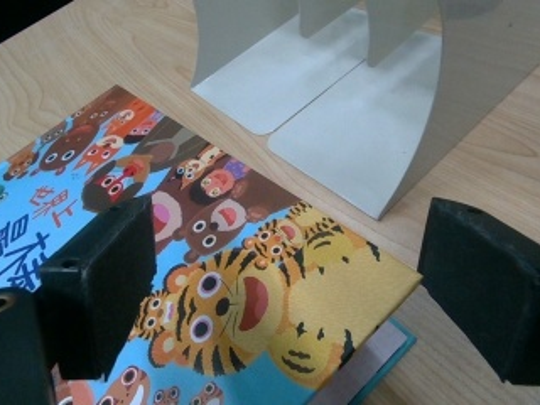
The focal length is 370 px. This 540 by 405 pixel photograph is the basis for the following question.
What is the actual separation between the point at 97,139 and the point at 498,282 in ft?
0.785

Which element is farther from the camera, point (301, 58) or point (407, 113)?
point (301, 58)

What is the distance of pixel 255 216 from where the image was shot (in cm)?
16.8

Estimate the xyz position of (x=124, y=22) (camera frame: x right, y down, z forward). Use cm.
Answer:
(-15.1, -18.7, 37.1)

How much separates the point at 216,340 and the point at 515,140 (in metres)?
0.168

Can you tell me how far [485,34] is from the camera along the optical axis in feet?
0.451

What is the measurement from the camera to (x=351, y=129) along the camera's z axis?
0.687ft

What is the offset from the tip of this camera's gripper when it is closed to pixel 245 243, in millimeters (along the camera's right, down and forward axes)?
(-14, 11, 45)

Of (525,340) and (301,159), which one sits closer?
(525,340)

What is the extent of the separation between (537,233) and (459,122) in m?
0.057

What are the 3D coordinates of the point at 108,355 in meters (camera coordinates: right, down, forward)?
(-0.032, 0.030, 0.071)

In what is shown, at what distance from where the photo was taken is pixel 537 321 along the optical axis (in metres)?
0.066

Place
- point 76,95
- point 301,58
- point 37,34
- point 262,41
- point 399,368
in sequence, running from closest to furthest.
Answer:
point 399,368 < point 301,58 < point 262,41 < point 76,95 < point 37,34

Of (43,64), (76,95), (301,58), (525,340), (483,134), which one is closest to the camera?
(525,340)

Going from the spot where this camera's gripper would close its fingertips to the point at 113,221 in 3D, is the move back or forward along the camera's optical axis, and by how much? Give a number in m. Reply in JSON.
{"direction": "back", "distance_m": 0.031}

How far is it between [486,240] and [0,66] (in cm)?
48.0

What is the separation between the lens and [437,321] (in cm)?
14.2

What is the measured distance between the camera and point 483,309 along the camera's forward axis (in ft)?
0.253

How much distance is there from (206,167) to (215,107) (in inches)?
2.72

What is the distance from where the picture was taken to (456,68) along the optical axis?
0.446 ft

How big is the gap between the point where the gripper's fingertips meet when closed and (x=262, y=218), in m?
0.054

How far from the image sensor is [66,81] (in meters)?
0.325

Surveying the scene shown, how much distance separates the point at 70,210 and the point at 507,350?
0.209 m

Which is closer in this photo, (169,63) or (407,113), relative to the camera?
(407,113)

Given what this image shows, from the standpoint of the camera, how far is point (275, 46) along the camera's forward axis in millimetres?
274

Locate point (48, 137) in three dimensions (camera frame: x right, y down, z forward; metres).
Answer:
(-0.161, -0.047, 0.257)

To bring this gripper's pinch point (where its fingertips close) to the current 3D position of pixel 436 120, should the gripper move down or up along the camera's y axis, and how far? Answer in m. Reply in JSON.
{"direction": "up", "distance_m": 0.039}
